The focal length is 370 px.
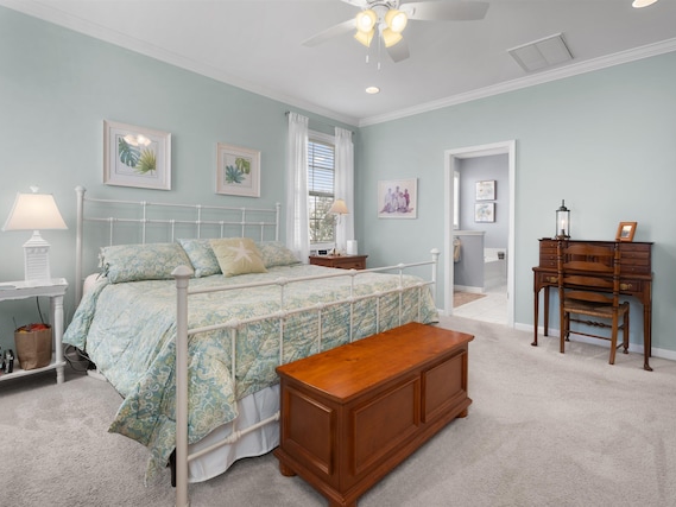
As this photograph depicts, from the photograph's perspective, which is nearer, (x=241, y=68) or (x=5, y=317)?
(x=5, y=317)

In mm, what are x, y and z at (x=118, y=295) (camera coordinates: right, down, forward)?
(-1446, 274, 2476)

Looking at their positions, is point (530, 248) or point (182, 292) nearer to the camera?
point (182, 292)

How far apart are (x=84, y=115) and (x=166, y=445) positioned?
285 centimetres

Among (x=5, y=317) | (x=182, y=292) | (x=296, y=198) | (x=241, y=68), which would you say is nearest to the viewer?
(x=182, y=292)

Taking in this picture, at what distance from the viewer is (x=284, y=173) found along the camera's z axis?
15.1 ft

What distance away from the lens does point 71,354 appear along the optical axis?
125 inches

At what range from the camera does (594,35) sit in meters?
3.03

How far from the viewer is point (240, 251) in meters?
3.23

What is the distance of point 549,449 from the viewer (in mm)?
1904

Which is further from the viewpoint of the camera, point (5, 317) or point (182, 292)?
point (5, 317)

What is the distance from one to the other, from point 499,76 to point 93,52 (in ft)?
12.6

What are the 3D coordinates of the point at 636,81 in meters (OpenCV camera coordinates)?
(2.73, -1.58, 3.32)

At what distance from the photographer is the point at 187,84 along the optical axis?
3.69 m

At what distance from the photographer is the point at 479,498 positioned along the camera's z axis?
157 cm

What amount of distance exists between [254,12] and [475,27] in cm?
174

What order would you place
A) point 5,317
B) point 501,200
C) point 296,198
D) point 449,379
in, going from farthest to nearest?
point 501,200
point 296,198
point 5,317
point 449,379

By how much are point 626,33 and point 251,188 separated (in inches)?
148

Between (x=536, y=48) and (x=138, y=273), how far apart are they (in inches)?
151

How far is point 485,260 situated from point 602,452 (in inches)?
207

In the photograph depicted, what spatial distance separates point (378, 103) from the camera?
480 centimetres

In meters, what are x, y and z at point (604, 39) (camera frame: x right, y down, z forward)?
(2.27, -1.83, 3.11)

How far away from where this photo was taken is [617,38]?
3.08 meters
